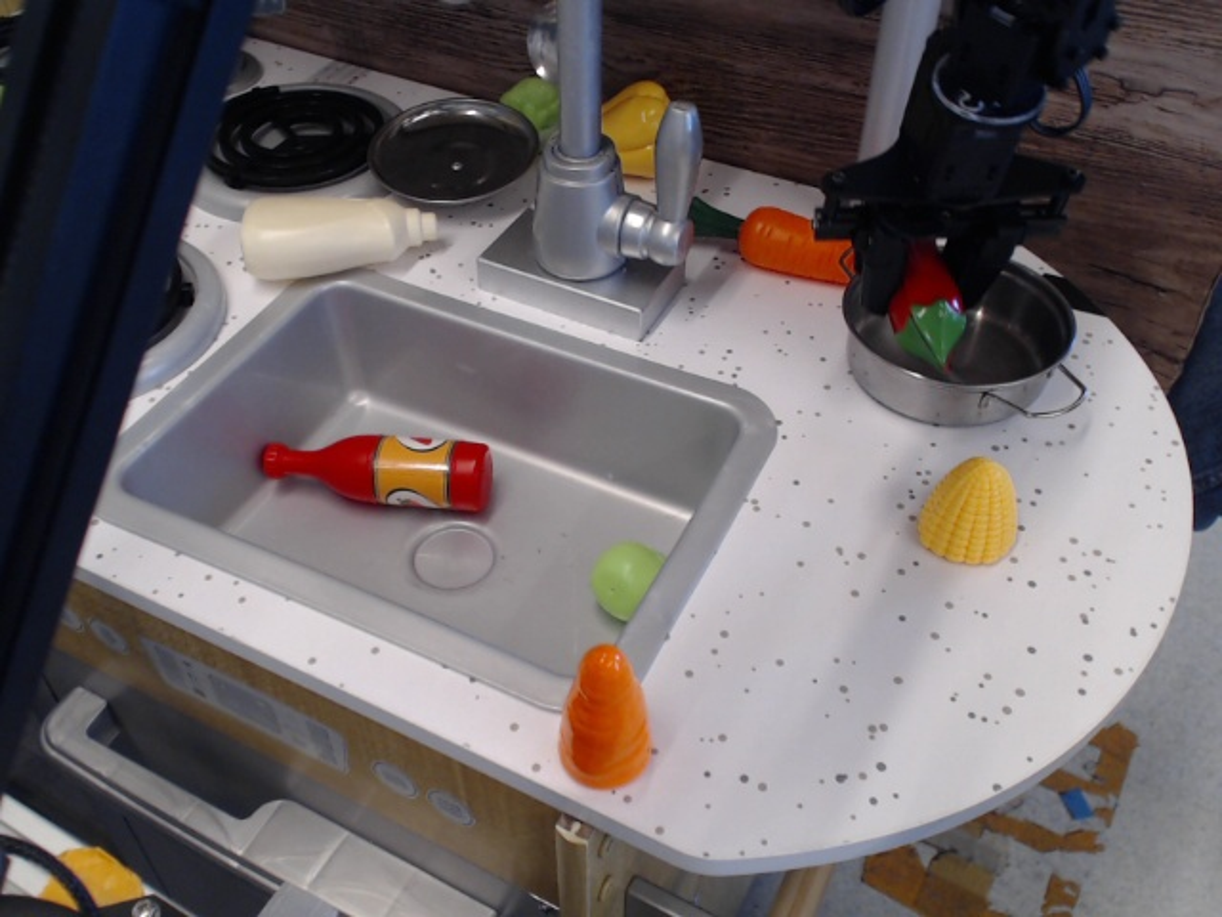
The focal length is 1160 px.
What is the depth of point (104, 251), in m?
0.148
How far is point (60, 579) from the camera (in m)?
0.169
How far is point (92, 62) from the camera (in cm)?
13.5
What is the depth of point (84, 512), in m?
0.167
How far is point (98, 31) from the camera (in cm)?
13.4
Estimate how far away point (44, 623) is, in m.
0.171
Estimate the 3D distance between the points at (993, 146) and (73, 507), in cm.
35.5
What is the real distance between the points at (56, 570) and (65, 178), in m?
0.059
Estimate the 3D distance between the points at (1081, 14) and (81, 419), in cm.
33.0
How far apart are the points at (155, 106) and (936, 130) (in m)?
0.342
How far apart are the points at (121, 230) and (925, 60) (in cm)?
36.1
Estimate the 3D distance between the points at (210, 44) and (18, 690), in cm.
9.9
